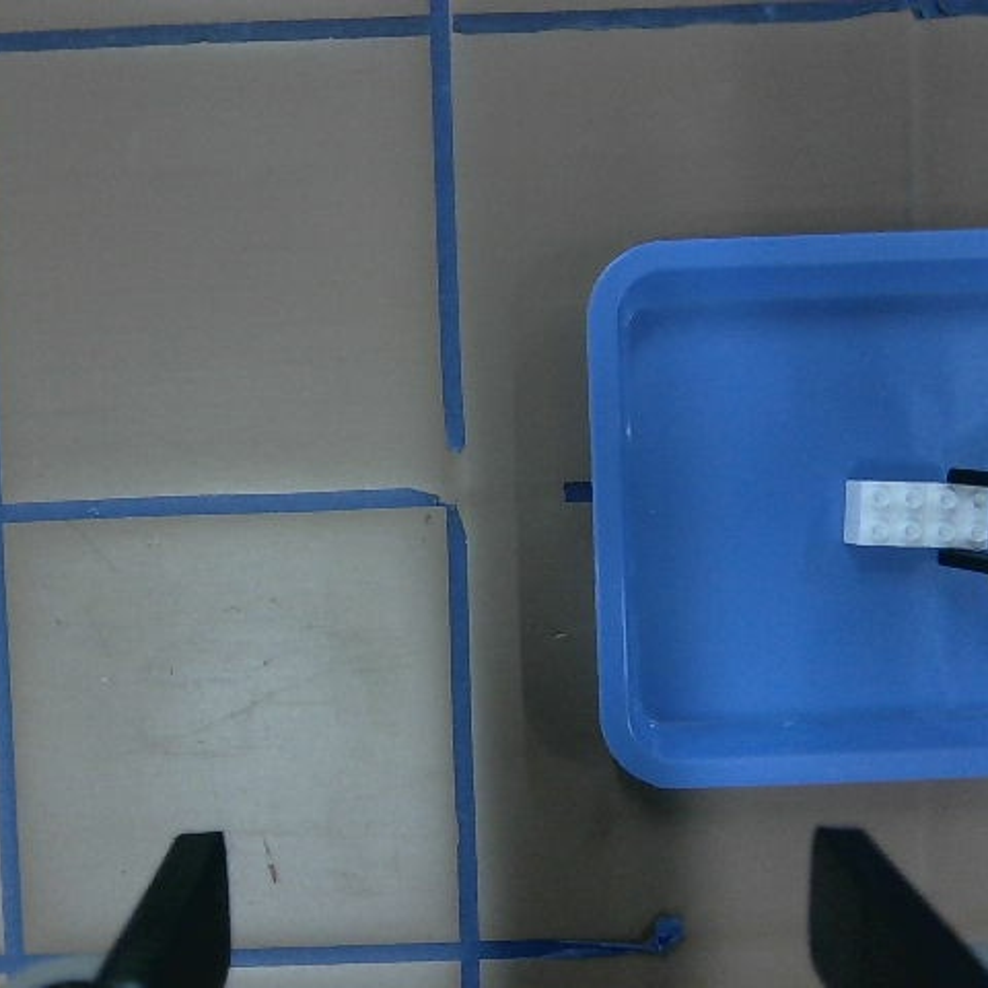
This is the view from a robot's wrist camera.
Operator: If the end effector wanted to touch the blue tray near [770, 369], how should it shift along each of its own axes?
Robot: 149 mm to the right / 85 mm up / 342 mm forward
